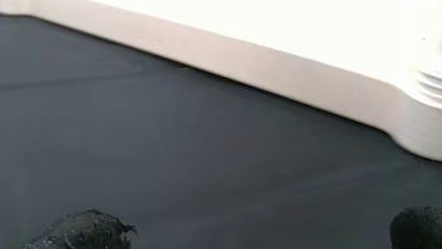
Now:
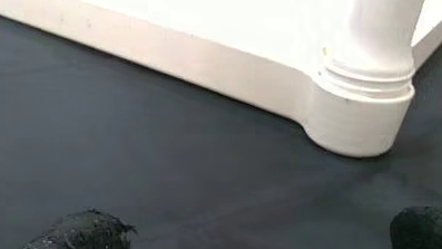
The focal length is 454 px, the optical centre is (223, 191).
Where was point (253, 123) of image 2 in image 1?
[342, 131]
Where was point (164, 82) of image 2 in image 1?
[252, 94]
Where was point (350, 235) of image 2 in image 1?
hidden
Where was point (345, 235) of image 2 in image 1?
hidden
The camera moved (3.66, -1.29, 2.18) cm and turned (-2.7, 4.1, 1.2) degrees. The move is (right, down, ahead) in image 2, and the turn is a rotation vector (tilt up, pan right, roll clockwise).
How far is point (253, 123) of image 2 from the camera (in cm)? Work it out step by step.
Match in image 1: (342, 131)
Lens distortion: small
Without the rotation = (342, 131) rotated by (2.7, -4.1, -1.2) degrees = (307, 108)
Disparity in x = 307 - 253 = 54 px
Pixels from centre = 307 - 223 = 84 px
Depth = (focal length * move right - pixels from centre * move ahead) / disparity = (454 * 3.66 - 84 * 2.18) / 54 = (1661.64 - 183.12) / 54 = 1478.52 / 54 = 27.4 cm
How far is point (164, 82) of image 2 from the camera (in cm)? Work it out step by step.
Match in image 1: (252, 94)
Lens distortion: small
Without the rotation = (252, 94) rotated by (2.7, -4.1, -1.2) degrees = (217, 71)
Disparity in x = 217 - 164 = 53 px
Pixels from centre = 217 - 223 = -6 px
Depth = (focal length * move right - pixels from centre * move ahead) / disparity = (454 * 3.66 - (-6) * 2.18) / 53 = (1661.64 - (-13.08)) / 53 = 1674.72 / 53 = 31.6 cm
